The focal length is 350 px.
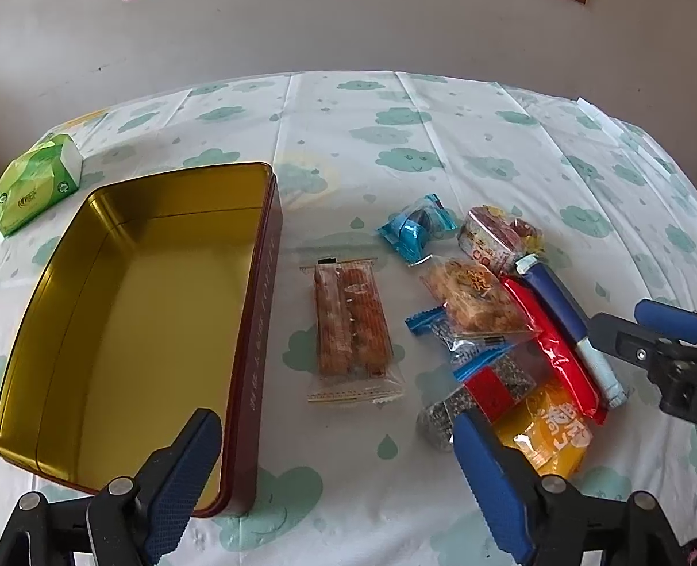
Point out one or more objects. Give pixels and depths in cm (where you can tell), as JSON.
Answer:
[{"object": "gold-lined tin", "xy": [249, 330], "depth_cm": 17.4}, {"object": "green tissue pack", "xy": [36, 184]}, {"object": "tabletop", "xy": [456, 118], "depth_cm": 40.5}, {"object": "orange pouch", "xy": [554, 434], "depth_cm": 15.3}]

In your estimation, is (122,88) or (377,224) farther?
(122,88)

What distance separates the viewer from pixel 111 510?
55mm

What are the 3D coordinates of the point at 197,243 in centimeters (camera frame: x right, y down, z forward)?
(-12.3, -3.4, 27.2)

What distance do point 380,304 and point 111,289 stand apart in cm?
21.7

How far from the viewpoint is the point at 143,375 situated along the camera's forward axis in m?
0.20

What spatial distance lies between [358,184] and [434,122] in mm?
164

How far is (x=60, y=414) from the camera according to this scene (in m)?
0.18

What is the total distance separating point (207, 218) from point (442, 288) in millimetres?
200

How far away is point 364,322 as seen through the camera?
0.21 m

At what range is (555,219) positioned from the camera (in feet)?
0.97

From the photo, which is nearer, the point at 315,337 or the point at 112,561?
the point at 112,561

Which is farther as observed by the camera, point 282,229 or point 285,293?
point 282,229

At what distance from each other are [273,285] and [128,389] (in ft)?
0.41

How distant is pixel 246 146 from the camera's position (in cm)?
35.9

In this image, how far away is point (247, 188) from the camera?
270mm

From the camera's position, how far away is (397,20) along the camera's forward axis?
90.6 cm

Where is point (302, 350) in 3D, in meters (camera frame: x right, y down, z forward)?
(-0.029, 0.042, 0.216)
